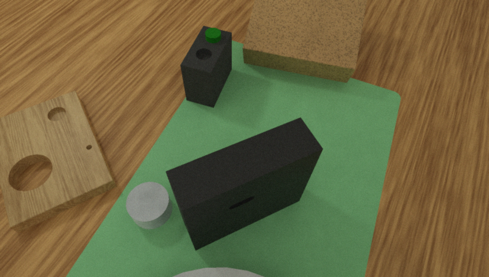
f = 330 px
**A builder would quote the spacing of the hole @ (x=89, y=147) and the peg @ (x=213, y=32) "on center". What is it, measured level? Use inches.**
6.2

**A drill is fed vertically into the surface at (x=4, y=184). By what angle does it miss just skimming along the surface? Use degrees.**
90

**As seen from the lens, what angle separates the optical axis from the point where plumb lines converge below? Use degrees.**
33

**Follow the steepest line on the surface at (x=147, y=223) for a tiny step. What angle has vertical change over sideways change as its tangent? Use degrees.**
88

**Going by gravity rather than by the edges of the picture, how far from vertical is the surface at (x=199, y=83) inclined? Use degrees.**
0

